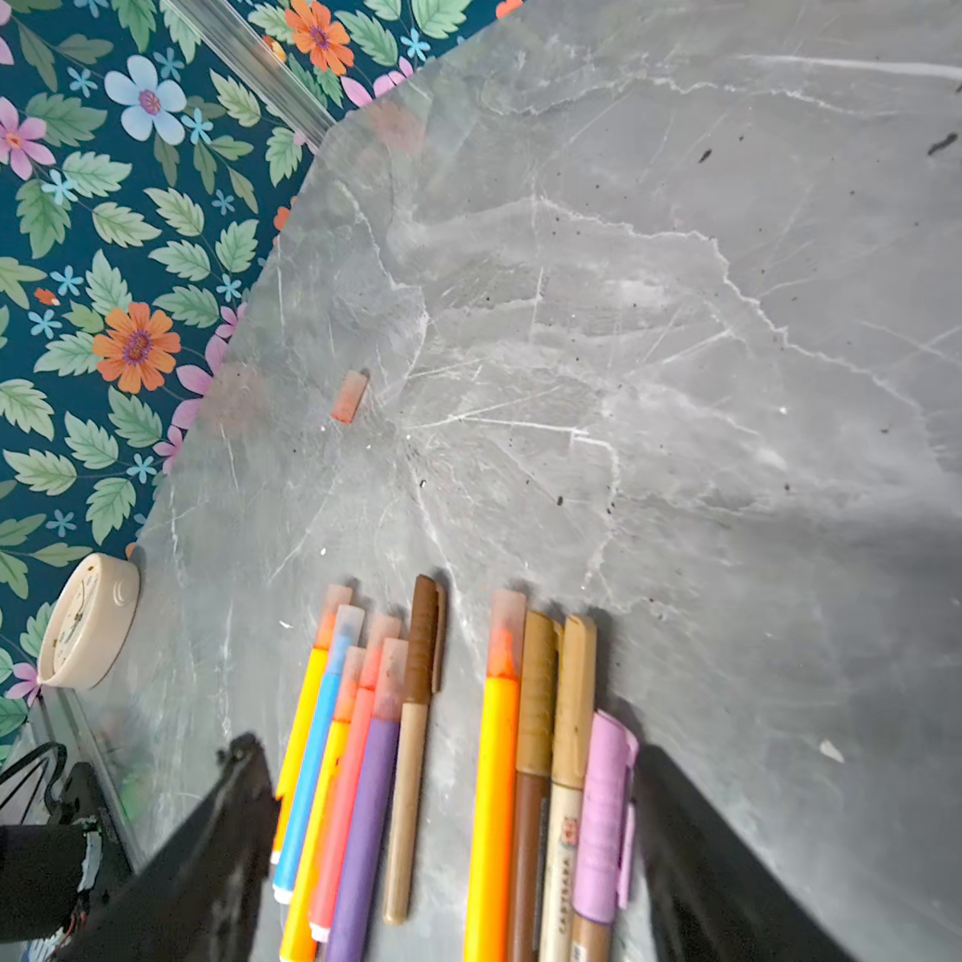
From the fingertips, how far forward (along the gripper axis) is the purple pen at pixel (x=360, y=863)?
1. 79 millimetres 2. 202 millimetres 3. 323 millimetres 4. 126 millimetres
1
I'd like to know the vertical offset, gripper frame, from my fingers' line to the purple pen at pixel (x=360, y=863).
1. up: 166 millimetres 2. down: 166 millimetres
2
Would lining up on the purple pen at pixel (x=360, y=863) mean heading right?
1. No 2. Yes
1
